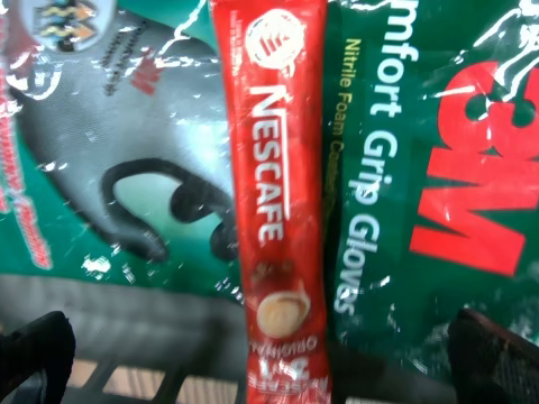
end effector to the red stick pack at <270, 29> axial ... 3.1 centimetres
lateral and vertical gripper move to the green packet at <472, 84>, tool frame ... right: 5.9 centimetres, up: 5.7 centimetres
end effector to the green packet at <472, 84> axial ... 3.5 centimetres
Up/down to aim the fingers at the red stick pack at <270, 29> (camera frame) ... up
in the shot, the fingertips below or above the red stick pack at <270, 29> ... below
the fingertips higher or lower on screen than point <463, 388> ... higher
